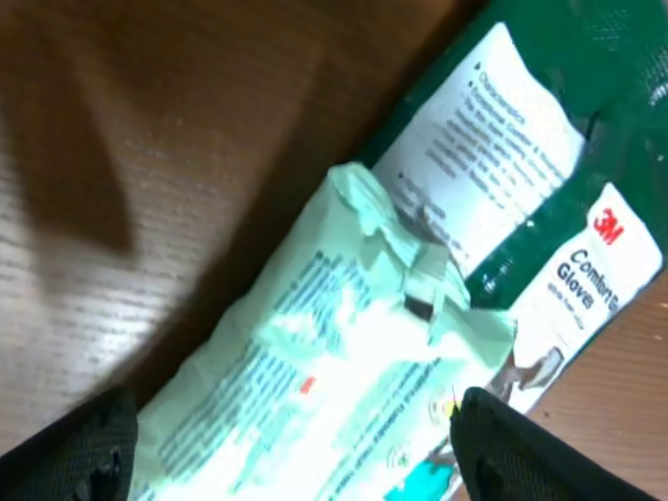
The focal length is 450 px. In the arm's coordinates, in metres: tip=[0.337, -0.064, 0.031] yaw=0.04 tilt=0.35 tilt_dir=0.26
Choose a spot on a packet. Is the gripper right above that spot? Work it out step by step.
Packet: pixel (547, 155)
Where the gripper would land: (265, 364)
Offset right in the image: about 0.090 m
Offset up in the image: about 0.045 m
Image right, in the arm's axes = (cos(yaw), sin(yaw)) = (cos(0.04), sin(0.04)) = (0.999, 0.040)
Image up, in the arm's axes = (-sin(yaw), cos(yaw)) = (-0.040, 0.999)
Move = offset right * image right + offset up * image up = 0.090 * (0.999, 0.040) + 0.045 * (-0.040, 0.999) = (0.088, 0.049) m
Target = tip + move = (0.337, -0.064) + (0.088, 0.049) = (0.425, -0.015) m
Distance to move = sqrt(0.088^2 + 0.049^2) = 0.101 m
Lined up (within 0.02 m)? 0.101 >= 0.02, so no
